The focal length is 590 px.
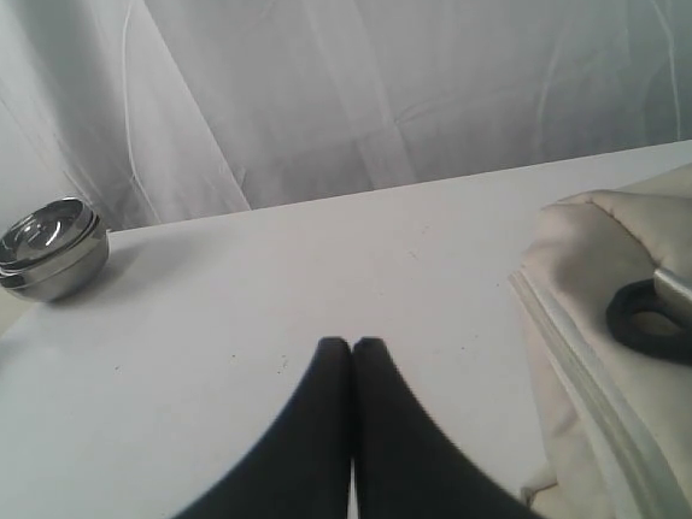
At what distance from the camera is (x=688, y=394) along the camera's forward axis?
0.155 meters

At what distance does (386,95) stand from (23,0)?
50.5cm

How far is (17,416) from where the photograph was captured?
56.7 cm

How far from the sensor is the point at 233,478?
0.073m

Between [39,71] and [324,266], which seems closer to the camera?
[324,266]

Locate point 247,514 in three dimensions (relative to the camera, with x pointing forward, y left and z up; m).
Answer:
(0.064, 0.010, -0.027)

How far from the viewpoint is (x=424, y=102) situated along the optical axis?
732 millimetres

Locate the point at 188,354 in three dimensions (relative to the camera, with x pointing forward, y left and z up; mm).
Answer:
(575, 150, -90)

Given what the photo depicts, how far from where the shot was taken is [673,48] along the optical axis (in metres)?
0.665

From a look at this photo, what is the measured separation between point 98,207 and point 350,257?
0.559m

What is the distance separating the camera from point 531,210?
2.022 feet

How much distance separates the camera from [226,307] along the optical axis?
62.8cm

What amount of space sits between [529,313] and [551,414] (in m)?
0.041

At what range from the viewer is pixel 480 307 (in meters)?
0.514

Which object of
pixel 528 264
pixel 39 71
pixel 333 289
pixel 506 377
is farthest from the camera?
pixel 39 71

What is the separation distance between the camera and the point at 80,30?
78.7 centimetres

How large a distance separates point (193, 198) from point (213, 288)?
11.33 inches

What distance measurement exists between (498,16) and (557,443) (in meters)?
0.593

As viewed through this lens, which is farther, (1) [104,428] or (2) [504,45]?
(2) [504,45]

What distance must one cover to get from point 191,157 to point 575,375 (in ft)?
2.535

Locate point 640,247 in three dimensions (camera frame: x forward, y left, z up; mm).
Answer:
(229, -112, 5)

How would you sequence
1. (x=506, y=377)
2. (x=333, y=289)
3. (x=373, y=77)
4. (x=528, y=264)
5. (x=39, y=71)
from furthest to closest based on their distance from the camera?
(x=39, y=71)
(x=373, y=77)
(x=333, y=289)
(x=506, y=377)
(x=528, y=264)

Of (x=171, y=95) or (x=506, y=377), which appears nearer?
(x=506, y=377)
